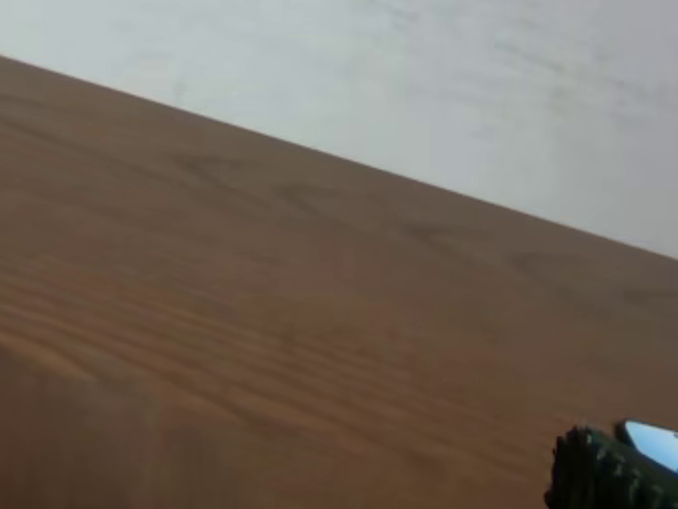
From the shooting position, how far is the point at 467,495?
341 millimetres

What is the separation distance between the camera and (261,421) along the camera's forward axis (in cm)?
32.6

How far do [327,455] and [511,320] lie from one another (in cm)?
22.0

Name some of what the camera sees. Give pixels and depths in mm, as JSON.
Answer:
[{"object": "pale wall", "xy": [501, 5], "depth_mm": 558}]

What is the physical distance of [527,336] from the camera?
0.487 m

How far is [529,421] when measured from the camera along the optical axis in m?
0.408

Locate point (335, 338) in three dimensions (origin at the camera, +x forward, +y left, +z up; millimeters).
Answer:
(402, 3, -50)

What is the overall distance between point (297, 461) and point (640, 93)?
47.1 centimetres

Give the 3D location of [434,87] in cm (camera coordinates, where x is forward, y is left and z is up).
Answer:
(59.3, -8.2, 14.7)

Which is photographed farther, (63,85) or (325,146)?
(325,146)

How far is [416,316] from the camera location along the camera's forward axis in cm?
45.5

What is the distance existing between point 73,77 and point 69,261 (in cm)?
27.0

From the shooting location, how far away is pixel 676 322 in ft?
1.951

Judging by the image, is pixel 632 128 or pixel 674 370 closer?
pixel 674 370

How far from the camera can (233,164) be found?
0.535 m

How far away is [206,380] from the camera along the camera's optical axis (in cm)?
33.3

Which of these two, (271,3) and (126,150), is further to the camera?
(271,3)

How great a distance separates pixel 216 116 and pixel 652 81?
0.381 m
